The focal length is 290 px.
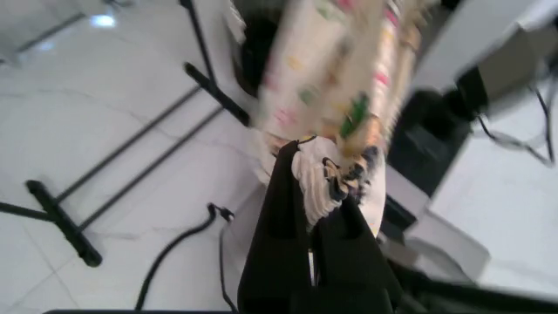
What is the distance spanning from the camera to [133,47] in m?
1.272

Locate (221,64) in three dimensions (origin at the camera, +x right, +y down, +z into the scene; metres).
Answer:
(-0.242, -0.416, 1.245)

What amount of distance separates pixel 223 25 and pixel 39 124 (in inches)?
34.48

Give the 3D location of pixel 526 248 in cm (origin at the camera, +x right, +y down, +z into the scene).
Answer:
(89.7, 32.2, 101.3)

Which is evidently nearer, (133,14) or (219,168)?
(219,168)

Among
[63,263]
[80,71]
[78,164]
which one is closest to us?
[63,263]

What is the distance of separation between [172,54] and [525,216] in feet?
5.148

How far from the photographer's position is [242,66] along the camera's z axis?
2.437 ft

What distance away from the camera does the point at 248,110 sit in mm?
1159

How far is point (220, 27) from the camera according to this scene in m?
1.329

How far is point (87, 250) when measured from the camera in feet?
2.989

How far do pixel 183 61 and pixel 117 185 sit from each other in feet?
1.951

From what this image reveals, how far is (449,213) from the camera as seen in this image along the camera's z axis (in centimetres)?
102.7

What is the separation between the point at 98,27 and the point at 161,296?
4.019 ft

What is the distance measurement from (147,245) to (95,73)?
79.2 cm

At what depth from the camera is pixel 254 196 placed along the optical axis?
0.767 meters

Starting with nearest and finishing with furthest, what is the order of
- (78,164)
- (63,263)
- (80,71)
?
(63,263) < (78,164) < (80,71)

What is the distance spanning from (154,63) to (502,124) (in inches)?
58.86

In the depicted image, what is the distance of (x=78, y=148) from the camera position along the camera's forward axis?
1080mm

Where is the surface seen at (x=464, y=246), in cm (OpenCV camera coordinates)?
(66.6, 31.2, 100.2)

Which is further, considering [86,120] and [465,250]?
[86,120]

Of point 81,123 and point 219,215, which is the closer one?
point 219,215

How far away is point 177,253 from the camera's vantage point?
0.939 metres
